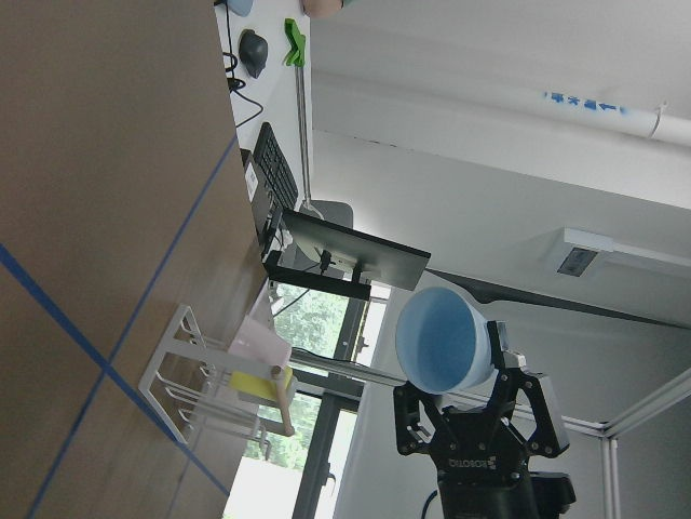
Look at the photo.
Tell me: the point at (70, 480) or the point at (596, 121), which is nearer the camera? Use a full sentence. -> Of the point at (70, 480) and the point at (596, 121), the shallower in depth is the point at (70, 480).
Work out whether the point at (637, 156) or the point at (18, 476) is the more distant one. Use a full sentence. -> Of the point at (637, 156) and the point at (18, 476), the more distant from the viewpoint is the point at (637, 156).
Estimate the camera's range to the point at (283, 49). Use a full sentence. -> The distance between the camera and the point at (283, 49) comes out to 4.0 feet.
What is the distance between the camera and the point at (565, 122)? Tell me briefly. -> The point at (565, 122) sits 8.0 feet from the camera.
